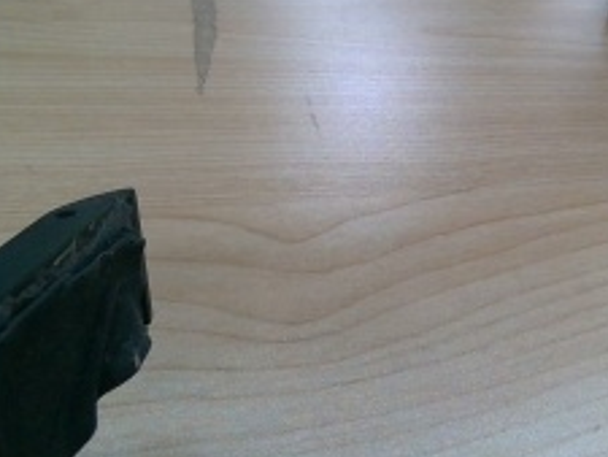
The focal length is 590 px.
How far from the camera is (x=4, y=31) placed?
0.21 metres

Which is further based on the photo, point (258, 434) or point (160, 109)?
point (160, 109)

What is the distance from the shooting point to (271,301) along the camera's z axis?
14.4 centimetres

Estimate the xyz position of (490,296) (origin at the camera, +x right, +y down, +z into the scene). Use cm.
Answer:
(4.9, 1.8, 14.9)

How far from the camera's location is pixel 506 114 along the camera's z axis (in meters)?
0.20

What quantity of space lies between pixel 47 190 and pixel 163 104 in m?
0.05

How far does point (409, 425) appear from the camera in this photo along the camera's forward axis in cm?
12.5

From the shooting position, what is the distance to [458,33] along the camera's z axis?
0.24 metres

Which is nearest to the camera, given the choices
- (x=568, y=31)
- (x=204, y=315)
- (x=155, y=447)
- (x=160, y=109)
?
(x=155, y=447)

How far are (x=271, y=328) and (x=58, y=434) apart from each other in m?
0.07

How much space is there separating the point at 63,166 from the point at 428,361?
11.2 centimetres

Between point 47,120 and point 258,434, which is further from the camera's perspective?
point 47,120

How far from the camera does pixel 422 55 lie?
22.4 cm

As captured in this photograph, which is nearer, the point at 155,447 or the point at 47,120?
the point at 155,447

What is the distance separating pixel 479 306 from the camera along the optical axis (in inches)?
5.76

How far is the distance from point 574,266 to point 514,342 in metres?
0.03

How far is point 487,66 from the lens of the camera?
22.4 cm

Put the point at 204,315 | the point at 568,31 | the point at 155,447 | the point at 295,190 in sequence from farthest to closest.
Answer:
the point at 568,31 > the point at 295,190 > the point at 204,315 > the point at 155,447

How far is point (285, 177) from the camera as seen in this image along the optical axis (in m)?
0.17

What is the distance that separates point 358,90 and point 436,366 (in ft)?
0.35

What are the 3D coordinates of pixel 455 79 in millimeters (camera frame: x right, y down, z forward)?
(57, -56, 215)

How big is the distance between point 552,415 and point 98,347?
99mm

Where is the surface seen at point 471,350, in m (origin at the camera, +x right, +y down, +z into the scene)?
(0.040, 0.029, 0.138)
